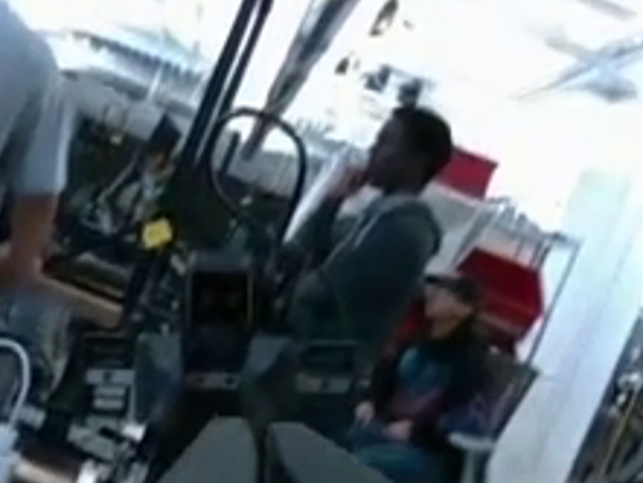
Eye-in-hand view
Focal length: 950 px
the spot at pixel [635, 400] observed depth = 432.7 cm
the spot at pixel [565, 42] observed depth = 477.9 cm
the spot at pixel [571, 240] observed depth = 454.7 cm
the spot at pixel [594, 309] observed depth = 440.9 cm
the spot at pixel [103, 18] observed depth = 478.2 cm
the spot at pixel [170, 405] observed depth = 58.2 cm
